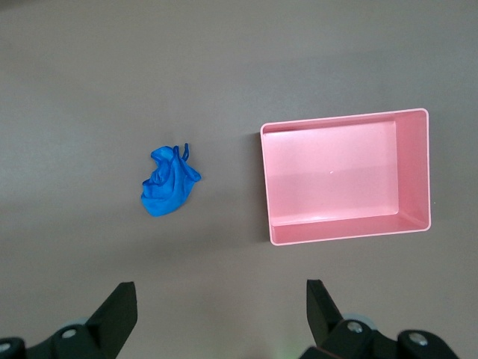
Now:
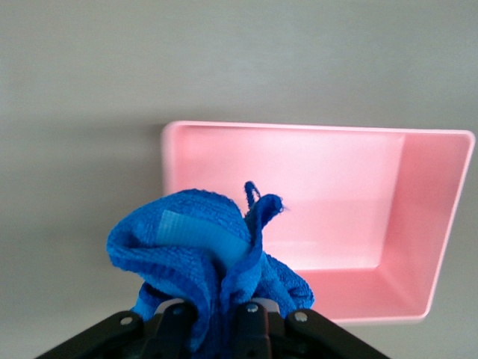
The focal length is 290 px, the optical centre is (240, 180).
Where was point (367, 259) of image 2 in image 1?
[389, 207]
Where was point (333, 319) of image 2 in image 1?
[369, 235]
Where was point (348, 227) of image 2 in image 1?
[372, 186]
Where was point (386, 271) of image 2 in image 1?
[403, 212]
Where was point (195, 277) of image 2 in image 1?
moved
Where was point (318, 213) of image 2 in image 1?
[350, 178]
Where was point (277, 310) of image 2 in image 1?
on the gripper
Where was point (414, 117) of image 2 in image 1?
[398, 110]
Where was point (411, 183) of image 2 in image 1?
[405, 149]
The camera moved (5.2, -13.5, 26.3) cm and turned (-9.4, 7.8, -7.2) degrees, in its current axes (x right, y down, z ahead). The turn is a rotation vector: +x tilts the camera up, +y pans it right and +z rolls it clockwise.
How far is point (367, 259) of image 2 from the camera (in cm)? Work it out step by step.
Same point in image 1: (389, 207)
Lens distortion: small
Without the rotation = (389, 207) rotated by (9.4, -7.8, 7.2) degrees = (340, 174)
Parallax in y = 174 - 259 = -85 px
Pixels from centre = 174 - 180 = -6 px
Depth = (focal length * move down - pixels from centre * move ahead) / parallax = (290 * (-13.5) - (-6) * 26.3) / (-85) = (-3915 - (-157.8)) / (-85) = -3757.2 / (-85) = 44.2 cm
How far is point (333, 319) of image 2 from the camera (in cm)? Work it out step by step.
Same point in image 1: (369, 235)
Lens distortion: small
Without the rotation = (369, 235) rotated by (9.4, -7.8, 7.2) degrees = (318, 198)
Parallax in y = 198 - 319 = -121 px
Pixels from centre = 198 - 180 = 18 px
Depth = (focal length * move down - pixels from centre * move ahead) / parallax = (290 * (-13.5) - 18 * 26.3) / (-121) = (-3915 - 473.4) / (-121) = -4388.4 / (-121) = 36.3 cm
